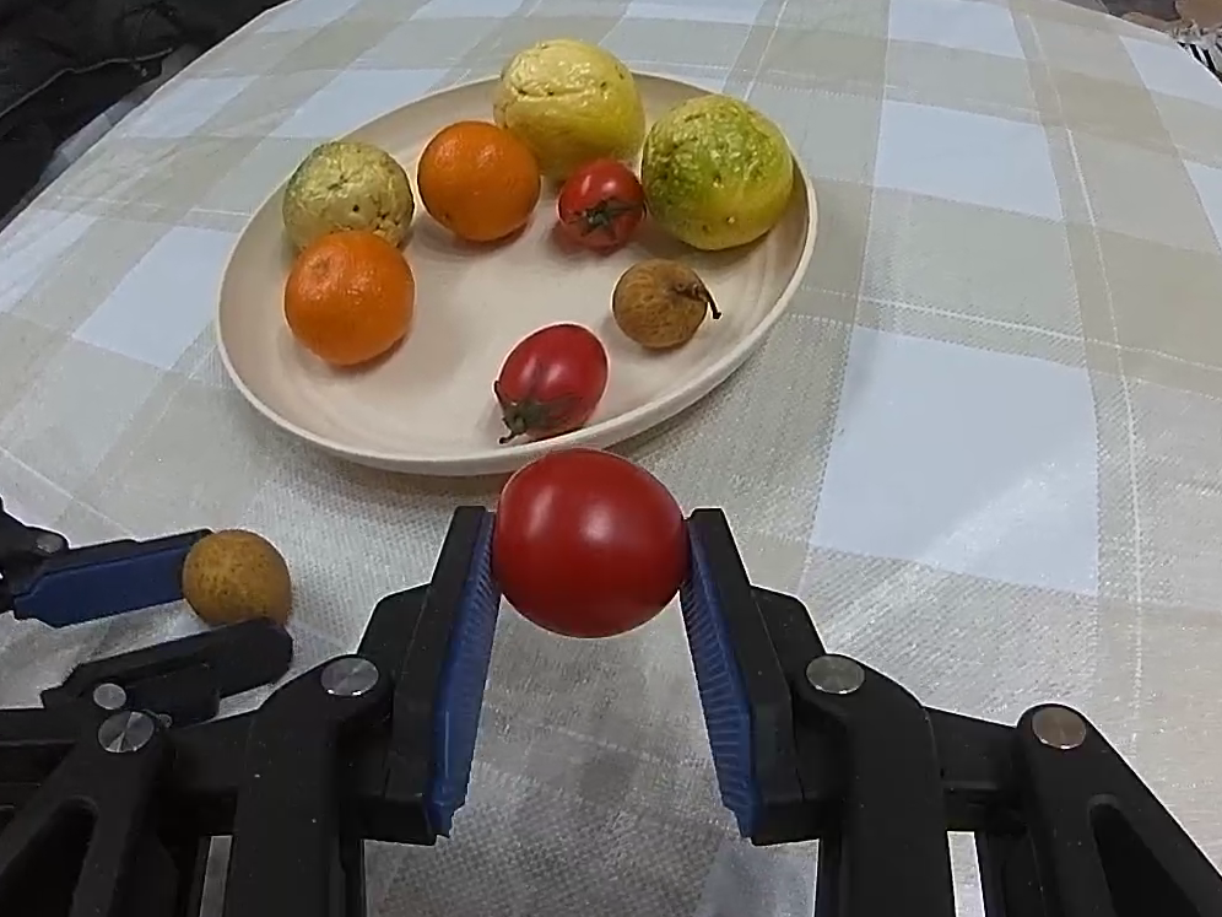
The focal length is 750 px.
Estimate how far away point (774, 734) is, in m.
0.071
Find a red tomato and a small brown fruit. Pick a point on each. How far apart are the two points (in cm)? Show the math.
Red tomato: pixel (589, 540), depth ≈ 10.5 cm
Small brown fruit: pixel (664, 302), depth ≈ 20.1 cm
Difference in the image plane ≈ 4.5 cm
Depth difference = 20.1 - 10.5 = 9.6 cm
Distance = sqrt(difference in the image plane^2 + depth difference^2) = sqrt(4.5^2 + 9.6^2) = 10.6 cm
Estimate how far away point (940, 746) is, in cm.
7.0
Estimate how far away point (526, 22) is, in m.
0.413
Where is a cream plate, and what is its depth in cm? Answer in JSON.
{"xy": [418, 408], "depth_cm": 21.3}
